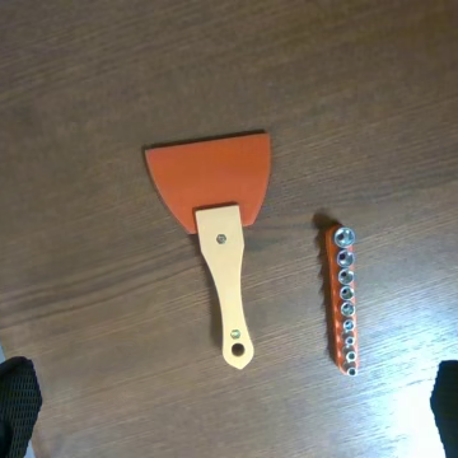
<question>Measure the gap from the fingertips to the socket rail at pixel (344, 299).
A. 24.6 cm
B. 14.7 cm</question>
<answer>A.</answer>
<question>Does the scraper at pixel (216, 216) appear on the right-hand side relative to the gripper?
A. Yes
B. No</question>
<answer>B.</answer>
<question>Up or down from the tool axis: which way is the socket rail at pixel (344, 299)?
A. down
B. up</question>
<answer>A.</answer>
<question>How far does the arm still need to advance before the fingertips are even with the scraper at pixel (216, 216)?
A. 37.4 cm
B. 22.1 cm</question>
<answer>B.</answer>
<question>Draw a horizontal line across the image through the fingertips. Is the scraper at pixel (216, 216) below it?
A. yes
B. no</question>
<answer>B.</answer>
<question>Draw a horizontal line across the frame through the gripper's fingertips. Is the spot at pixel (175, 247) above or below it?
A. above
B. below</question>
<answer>A.</answer>
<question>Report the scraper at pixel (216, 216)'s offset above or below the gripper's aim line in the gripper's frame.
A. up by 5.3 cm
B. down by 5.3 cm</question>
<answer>B.</answer>
